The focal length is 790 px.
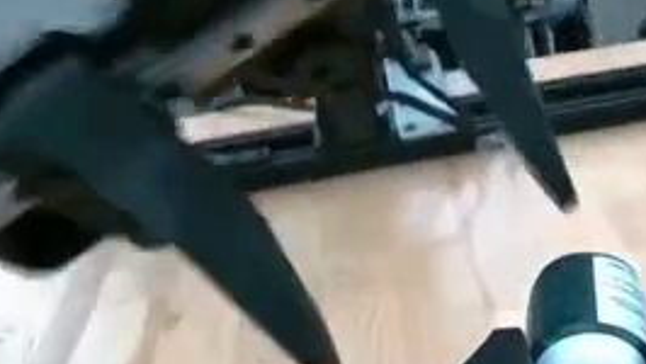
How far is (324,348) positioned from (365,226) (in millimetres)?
391

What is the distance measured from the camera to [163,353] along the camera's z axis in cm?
47.0

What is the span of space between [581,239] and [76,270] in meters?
0.339

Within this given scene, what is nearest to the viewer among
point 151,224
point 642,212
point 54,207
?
point 151,224

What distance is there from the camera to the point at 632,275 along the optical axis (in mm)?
113

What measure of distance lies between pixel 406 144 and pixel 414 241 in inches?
4.65

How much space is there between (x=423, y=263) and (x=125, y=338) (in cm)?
18.0

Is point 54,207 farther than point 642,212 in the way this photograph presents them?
No

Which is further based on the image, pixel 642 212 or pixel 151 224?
pixel 642 212

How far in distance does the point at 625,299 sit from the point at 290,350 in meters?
0.073

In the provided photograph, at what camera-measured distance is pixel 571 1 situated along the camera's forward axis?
217.7cm

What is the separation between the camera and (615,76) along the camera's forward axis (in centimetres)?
64.2

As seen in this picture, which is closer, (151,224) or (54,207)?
(151,224)

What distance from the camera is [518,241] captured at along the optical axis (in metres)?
0.488

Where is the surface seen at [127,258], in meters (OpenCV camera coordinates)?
(-0.128, 0.053, 0.578)

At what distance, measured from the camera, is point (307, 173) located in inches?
24.50

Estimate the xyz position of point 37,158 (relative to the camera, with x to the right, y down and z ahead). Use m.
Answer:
(-0.055, -0.004, 0.175)

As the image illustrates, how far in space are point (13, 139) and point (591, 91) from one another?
544 mm

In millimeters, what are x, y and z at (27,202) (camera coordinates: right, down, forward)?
(-66, 5, 203)

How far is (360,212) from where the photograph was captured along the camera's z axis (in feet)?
1.854

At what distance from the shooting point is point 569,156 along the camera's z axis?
572mm

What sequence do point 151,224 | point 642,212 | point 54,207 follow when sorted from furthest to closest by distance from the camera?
point 642,212, point 54,207, point 151,224

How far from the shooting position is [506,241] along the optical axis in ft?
1.612
